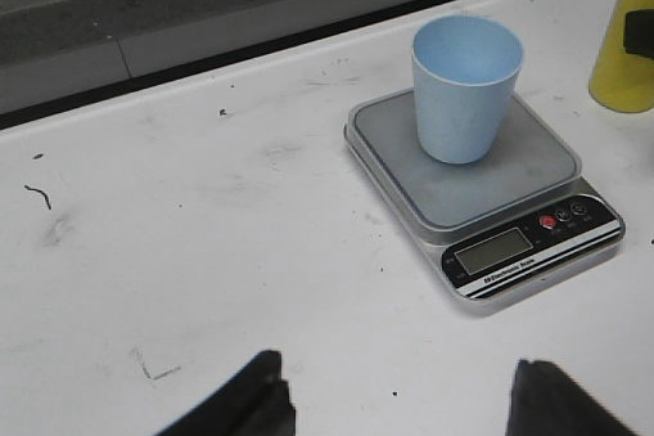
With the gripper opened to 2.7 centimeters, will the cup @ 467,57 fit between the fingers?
no
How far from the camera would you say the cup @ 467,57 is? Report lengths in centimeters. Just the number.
45.4
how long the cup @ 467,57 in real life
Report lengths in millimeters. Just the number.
100
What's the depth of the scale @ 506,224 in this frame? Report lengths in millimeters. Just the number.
456
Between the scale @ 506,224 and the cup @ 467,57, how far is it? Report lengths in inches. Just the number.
4.9
